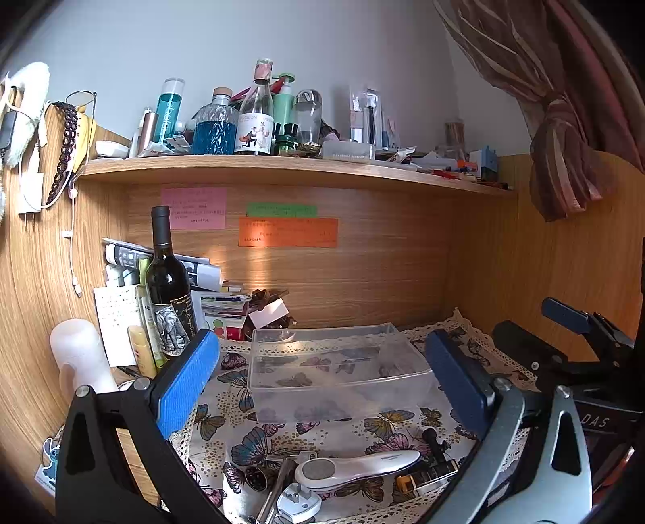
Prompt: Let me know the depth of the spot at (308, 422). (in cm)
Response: 28.8 centimeters

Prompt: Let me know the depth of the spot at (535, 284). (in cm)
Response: 33.3 centimeters

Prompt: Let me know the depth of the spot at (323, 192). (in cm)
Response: 50.2 centimeters

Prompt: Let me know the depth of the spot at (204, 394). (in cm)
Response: 31.1 centimeters

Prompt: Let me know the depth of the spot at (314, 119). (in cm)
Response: 37.2 centimeters

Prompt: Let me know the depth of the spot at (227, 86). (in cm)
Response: 42.0 centimeters

